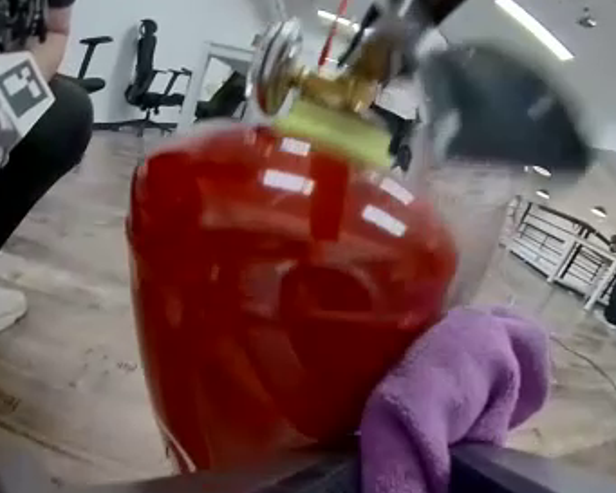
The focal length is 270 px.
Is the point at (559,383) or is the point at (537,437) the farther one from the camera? the point at (559,383)
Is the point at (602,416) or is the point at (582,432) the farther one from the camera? the point at (602,416)
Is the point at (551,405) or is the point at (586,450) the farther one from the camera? the point at (551,405)
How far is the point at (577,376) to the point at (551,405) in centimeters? 42.3 centimeters
